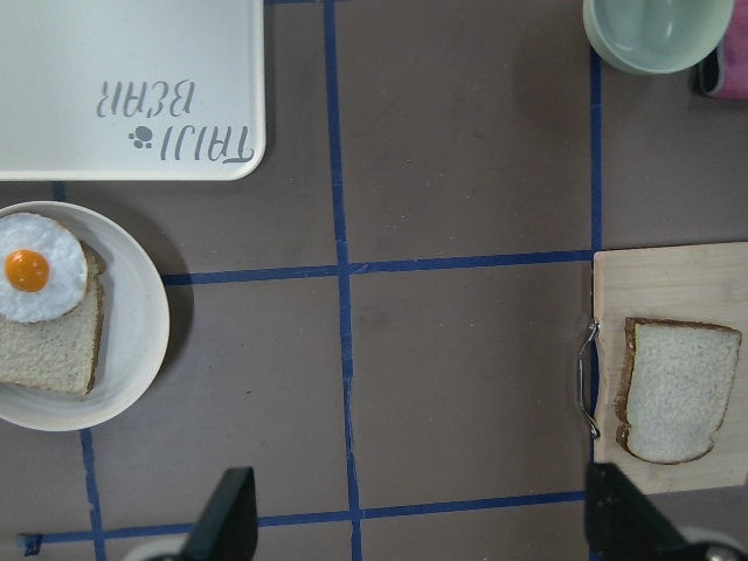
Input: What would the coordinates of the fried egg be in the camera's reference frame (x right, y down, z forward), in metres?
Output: (-0.277, -0.010, 0.453)
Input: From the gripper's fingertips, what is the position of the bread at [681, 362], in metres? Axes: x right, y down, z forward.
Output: (0.269, 0.018, 0.338)
